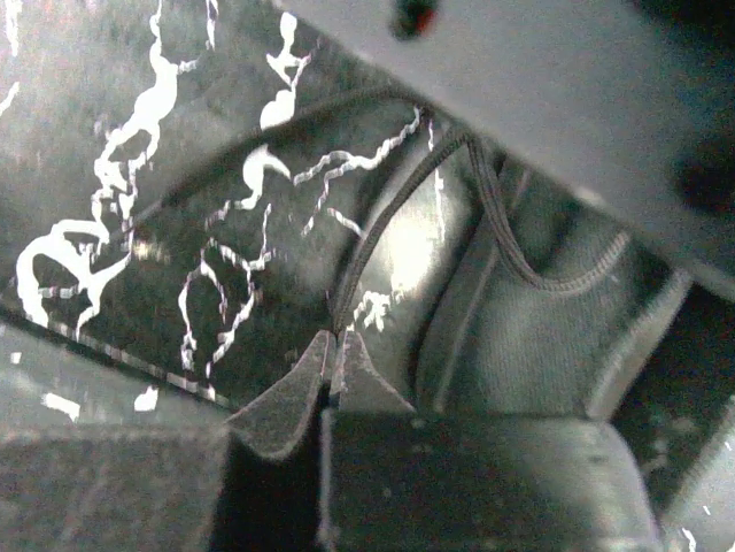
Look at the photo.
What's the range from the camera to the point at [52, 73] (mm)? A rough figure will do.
137 millimeters

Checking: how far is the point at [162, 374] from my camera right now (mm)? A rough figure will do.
164 millimeters

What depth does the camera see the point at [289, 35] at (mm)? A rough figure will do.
139 millimeters

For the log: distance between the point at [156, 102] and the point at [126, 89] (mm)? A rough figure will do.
9 millimeters

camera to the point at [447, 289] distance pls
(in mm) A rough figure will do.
163 millimeters

